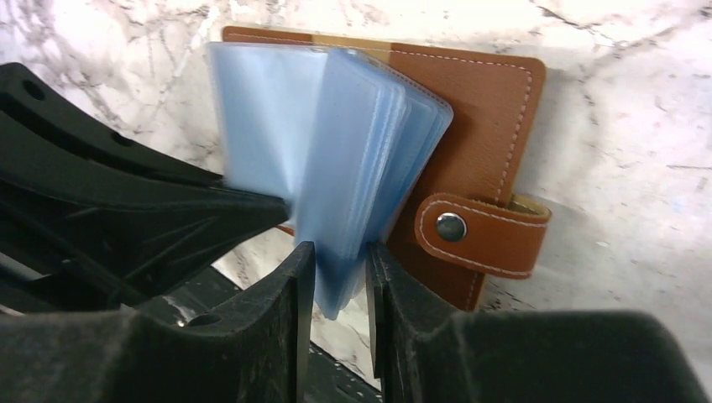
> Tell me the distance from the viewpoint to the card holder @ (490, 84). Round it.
11 cm
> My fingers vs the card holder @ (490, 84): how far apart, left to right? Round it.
5 cm to the right
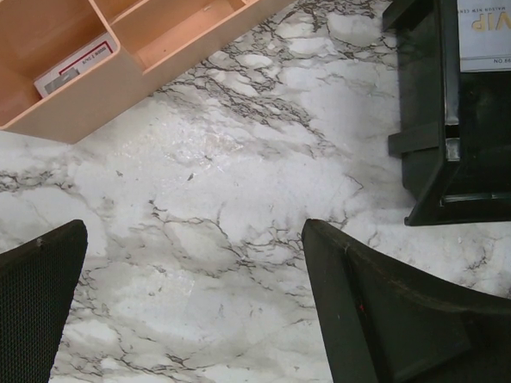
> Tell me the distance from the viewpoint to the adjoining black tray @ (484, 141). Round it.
27 cm
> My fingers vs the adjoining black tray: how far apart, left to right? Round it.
20 cm to the right
